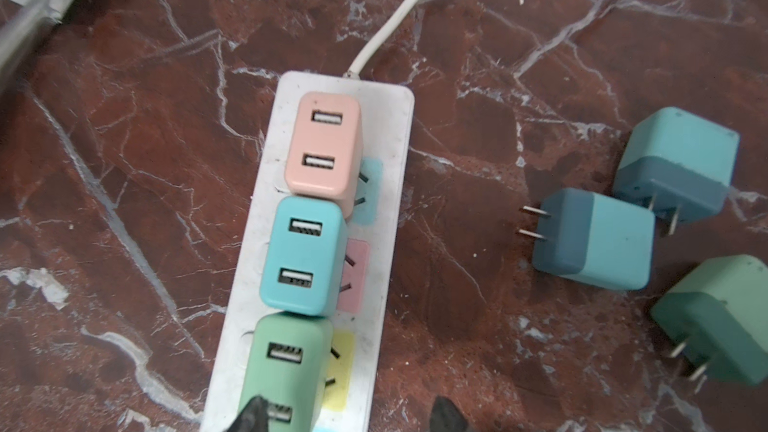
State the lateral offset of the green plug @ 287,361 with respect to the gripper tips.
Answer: 0.02 metres to the left
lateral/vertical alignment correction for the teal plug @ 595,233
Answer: 0.12 metres to the right and 0.01 metres up
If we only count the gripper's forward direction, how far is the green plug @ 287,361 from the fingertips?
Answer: ~0.02 metres
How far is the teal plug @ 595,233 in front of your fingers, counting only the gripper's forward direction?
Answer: ~0.08 metres
